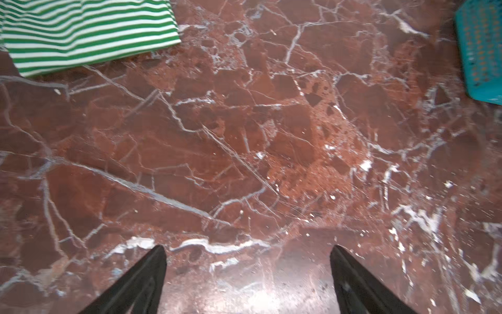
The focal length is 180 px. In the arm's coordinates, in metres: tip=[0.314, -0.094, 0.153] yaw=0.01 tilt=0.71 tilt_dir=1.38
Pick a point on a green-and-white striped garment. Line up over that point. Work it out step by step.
Green-and-white striped garment: at (56, 34)
Going straight down, the gripper lands at: (230, 224)
Error right in the picture ≈ -0.223 m
Error up in the picture ≈ 0.220 m
Picture right, in the arm's axes = (cos(yaw), sin(yaw)) = (cos(0.01), sin(0.01)) = (1.000, 0.010)
Picture up, in the arm's axes = (-sin(yaw), cos(yaw)) = (-0.010, 1.000)
Move = error right × picture right + error up × picture up = -0.223 × (1.000, 0.010) + 0.220 × (-0.010, 1.000) = (-0.225, 0.218) m
Goal = tip + move = (0.314, -0.094) + (-0.225, 0.218) = (0.089, 0.124) m
Distance to move = √((-0.225)² + 0.218²) = 0.313 m
Lined up before moving (within 0.02 m)? 0.313 ≥ 0.02, so no
